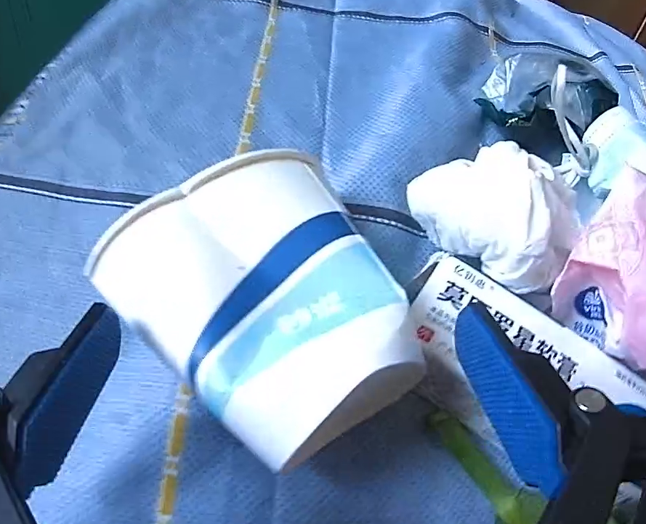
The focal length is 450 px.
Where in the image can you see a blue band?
(255, 295)

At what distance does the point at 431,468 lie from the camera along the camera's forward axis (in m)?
0.14

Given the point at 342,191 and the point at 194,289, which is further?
the point at 342,191

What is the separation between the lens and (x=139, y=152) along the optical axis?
0.613 ft

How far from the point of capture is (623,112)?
169mm

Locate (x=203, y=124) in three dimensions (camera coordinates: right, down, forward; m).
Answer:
(-0.057, -0.065, 0.200)

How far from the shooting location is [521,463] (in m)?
0.08

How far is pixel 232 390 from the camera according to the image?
0.10 metres

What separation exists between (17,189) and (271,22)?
17.9cm

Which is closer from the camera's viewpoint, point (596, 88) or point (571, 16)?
point (596, 88)

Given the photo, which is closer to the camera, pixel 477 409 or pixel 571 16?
pixel 477 409

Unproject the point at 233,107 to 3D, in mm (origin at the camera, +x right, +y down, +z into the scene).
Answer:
(-44, -76, 209)

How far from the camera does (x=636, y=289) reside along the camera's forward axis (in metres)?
0.11

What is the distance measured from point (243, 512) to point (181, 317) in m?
0.07

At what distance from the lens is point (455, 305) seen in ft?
0.48

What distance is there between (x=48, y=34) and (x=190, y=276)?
30.13 inches

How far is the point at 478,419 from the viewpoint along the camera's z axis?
0.468 ft

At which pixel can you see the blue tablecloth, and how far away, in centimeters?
[187, 68], 21.7 centimeters

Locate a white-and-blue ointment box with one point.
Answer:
[543,351]

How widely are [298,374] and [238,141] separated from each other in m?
0.13
